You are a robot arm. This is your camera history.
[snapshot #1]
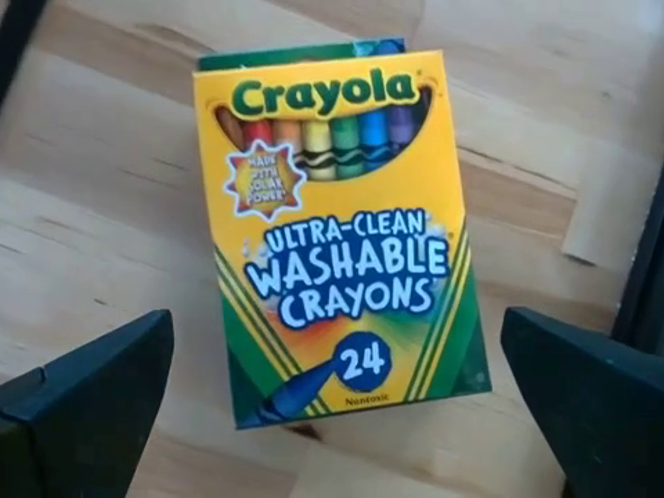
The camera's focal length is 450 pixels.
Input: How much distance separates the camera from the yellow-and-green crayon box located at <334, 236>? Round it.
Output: roughly 12 cm
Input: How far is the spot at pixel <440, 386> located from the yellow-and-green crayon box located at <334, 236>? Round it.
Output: roughly 5 cm
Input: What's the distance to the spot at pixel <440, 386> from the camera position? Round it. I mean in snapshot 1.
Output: roughly 13 cm
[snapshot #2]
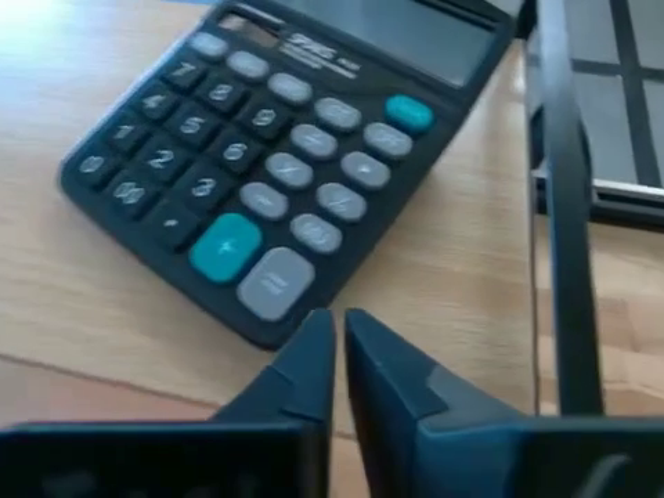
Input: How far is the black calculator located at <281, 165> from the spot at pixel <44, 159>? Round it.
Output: roughly 11 cm
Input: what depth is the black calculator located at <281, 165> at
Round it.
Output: roughly 16 cm
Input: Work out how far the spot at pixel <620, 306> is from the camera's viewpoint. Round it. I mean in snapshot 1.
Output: roughly 17 cm
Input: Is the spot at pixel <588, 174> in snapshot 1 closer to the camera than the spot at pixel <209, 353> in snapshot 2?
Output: no
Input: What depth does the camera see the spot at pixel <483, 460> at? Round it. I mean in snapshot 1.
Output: roughly 16 cm
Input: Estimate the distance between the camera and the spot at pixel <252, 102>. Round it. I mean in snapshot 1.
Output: roughly 13 cm
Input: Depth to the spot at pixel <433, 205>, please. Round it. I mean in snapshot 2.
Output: roughly 18 cm
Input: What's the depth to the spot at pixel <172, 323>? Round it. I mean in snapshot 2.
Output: roughly 15 cm
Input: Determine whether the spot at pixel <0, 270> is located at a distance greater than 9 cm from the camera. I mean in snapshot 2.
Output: yes
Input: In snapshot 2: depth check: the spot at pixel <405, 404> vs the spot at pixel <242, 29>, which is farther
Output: the spot at pixel <242, 29>
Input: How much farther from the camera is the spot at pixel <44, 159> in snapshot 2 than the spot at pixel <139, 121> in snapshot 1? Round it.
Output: 4 cm
